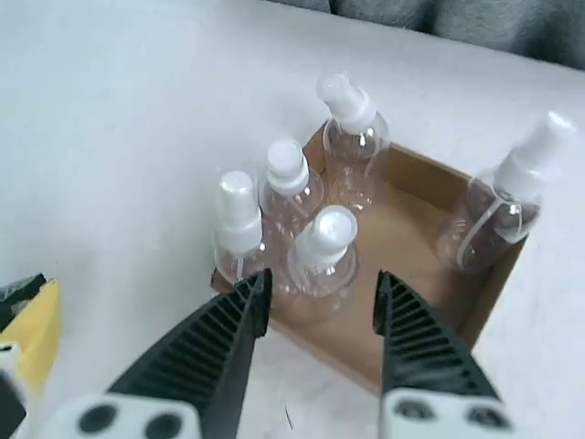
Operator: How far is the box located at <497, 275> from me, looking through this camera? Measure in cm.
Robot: 27.1 cm
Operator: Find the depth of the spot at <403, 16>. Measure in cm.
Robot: 39.8 cm
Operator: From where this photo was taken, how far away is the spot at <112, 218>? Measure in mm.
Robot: 334 mm
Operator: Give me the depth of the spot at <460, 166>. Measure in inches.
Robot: 12.9 in
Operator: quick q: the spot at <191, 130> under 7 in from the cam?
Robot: Nope
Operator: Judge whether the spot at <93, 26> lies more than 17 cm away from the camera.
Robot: Yep
